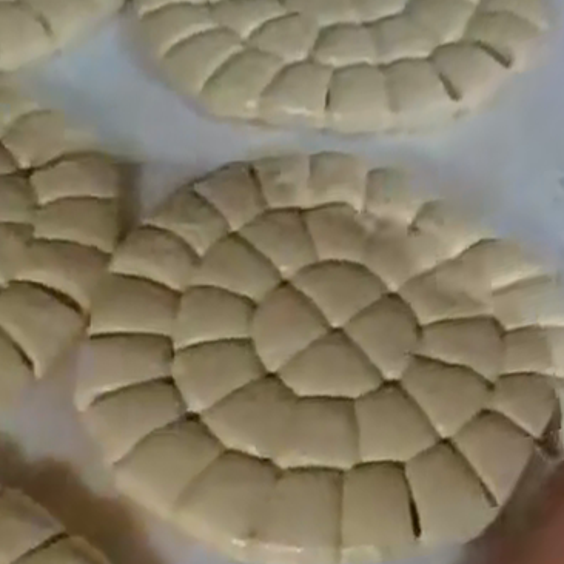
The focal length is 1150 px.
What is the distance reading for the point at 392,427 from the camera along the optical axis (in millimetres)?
621

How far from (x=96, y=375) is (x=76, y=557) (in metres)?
0.116

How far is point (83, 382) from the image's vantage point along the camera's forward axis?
0.651 metres

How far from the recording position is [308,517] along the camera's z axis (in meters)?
0.594

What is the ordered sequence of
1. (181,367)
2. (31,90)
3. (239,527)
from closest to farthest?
(239,527) < (181,367) < (31,90)

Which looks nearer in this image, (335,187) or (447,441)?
(447,441)

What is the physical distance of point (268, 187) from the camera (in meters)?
0.740

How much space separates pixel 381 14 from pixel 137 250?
0.904 feet

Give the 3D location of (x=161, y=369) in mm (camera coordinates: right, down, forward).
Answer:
(-69, 50, 654)

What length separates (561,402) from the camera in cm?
63.6

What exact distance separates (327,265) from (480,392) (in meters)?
0.125

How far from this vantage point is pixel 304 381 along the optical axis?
642mm

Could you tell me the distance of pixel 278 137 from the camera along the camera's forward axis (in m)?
0.806

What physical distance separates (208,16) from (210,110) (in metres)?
0.086

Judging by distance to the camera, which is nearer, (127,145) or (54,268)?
(54,268)

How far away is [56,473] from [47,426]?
0.029 metres

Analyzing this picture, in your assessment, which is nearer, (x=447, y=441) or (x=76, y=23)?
(x=447, y=441)

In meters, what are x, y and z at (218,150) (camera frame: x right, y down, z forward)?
(-0.044, -0.091, 0.809)

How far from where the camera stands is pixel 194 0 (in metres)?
0.867

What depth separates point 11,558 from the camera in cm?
56.7

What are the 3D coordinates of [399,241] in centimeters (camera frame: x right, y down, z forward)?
(7.3, -2.5, 71.3)

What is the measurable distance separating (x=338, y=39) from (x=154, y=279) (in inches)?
9.95

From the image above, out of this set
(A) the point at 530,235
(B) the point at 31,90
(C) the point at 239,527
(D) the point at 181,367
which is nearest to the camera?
(C) the point at 239,527
